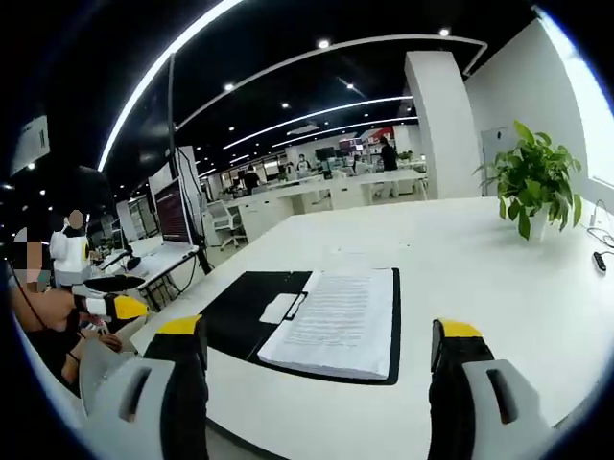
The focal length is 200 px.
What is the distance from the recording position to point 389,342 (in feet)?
0.883

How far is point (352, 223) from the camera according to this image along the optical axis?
913 mm

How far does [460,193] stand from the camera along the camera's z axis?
2.233 meters

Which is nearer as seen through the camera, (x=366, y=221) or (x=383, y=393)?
(x=383, y=393)

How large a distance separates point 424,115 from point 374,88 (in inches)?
94.39

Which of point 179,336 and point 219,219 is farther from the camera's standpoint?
point 219,219

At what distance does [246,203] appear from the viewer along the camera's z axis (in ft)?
9.811

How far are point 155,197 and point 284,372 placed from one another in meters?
0.883

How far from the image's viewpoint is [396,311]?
0.343 metres

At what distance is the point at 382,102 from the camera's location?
4.515 meters

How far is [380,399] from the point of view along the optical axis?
19.1 cm

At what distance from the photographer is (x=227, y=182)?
551.3cm

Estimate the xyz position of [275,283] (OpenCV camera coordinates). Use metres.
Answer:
(-0.112, 0.135, 0.553)

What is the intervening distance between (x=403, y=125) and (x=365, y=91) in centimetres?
202.1

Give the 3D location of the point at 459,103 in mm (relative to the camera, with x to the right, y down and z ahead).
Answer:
(1919, -1770, 1755)

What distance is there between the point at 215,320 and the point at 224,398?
234mm

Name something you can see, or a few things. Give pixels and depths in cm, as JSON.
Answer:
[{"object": "pages", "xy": [341, 322], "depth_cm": 34.1}]

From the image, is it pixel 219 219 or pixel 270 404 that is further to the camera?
pixel 219 219
